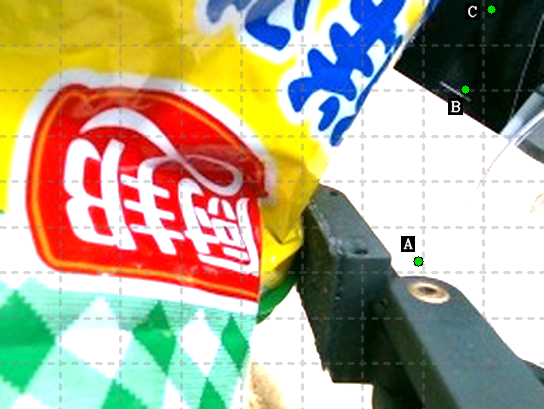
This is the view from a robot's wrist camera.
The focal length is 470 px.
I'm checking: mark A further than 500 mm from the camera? Nope
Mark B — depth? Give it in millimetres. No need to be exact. 1950 mm
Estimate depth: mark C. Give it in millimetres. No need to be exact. 1689 mm
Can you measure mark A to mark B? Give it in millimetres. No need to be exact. 1831 mm
